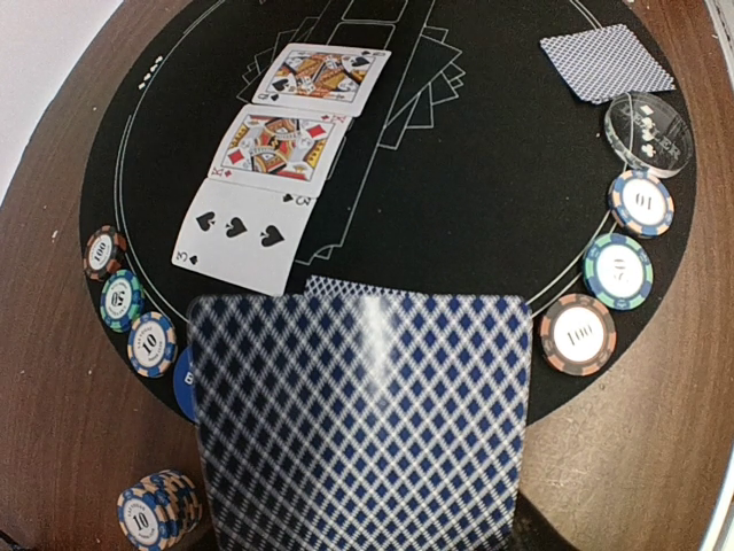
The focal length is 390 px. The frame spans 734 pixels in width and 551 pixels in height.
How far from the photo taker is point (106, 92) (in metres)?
0.296

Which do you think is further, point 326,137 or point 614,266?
point 326,137

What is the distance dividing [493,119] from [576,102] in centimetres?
5.8

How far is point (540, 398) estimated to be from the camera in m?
0.169

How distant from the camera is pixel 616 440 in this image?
0.159 meters

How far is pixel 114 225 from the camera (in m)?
0.243

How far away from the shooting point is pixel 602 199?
0.605 ft

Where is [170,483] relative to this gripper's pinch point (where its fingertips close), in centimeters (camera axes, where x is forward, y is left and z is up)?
(8.5, 11.9, -5.9)

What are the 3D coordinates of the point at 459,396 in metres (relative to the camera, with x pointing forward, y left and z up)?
(0.063, -0.014, -0.019)

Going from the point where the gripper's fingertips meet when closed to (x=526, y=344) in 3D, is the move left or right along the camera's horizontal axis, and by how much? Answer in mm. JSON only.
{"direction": "right", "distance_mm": 25}

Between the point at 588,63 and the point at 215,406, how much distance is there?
0.279m

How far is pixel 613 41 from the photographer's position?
0.205 m

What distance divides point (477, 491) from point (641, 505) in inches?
6.48

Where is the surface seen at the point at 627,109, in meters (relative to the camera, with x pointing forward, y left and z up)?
(0.189, -0.156, 0.111)

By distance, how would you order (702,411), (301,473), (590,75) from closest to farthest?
(301,473) < (702,411) < (590,75)

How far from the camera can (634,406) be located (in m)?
0.160

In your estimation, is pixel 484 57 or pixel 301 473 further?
pixel 484 57

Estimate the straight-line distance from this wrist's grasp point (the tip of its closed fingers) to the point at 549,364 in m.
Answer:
0.111

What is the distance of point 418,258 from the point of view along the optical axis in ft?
0.641

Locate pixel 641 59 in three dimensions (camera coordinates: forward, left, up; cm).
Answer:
(19.8, -18.8, 16.2)

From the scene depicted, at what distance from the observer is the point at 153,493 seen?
6.55 inches

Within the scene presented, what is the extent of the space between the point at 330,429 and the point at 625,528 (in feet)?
0.626

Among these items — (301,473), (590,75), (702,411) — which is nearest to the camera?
(301,473)

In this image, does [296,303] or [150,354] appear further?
[150,354]

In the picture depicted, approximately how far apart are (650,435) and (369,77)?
0.885ft

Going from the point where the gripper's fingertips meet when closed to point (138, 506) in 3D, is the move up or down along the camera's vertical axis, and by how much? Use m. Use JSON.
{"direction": "down", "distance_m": 0.069}

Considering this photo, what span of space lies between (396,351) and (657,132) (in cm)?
23.3
